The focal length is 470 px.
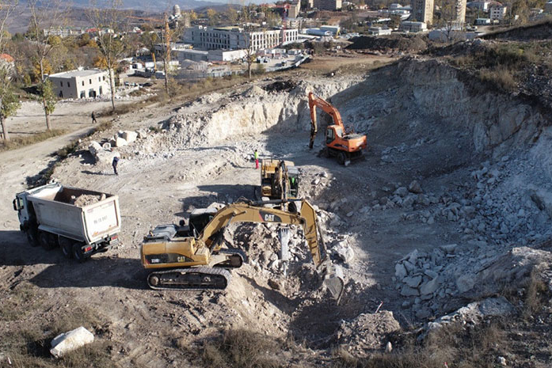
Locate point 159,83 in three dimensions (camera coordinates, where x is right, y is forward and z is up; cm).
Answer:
(-1306, 5360, 1134)

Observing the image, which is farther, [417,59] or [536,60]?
[417,59]

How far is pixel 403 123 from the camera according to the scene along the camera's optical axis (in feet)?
76.8

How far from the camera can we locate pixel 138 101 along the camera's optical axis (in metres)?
38.1

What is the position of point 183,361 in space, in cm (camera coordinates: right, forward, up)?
(-171, 895, -330)

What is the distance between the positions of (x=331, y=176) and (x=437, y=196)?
4.15 metres

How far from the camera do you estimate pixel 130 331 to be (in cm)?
993

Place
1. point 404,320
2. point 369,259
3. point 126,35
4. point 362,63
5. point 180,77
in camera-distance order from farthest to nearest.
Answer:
point 180,77
point 126,35
point 362,63
point 369,259
point 404,320

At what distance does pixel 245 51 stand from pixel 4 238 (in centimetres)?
6735

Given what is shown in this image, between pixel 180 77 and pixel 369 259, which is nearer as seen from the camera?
pixel 369 259

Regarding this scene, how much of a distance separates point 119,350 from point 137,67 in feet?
210

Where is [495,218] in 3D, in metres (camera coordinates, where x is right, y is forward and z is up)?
(7.23, 15.14, -1.15)

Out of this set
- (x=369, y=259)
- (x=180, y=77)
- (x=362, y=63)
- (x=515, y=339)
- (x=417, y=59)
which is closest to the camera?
(x=515, y=339)

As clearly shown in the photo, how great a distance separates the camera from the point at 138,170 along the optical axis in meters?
20.9

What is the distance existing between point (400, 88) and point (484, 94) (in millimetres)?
6293

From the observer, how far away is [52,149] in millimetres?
25689

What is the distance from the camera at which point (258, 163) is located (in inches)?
834

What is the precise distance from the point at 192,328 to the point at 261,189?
738 centimetres

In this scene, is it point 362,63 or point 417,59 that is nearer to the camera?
point 417,59

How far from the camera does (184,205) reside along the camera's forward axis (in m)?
17.3

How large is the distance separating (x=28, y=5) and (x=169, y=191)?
18230 millimetres

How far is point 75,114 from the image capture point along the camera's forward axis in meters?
36.1

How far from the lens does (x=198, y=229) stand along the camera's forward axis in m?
12.8
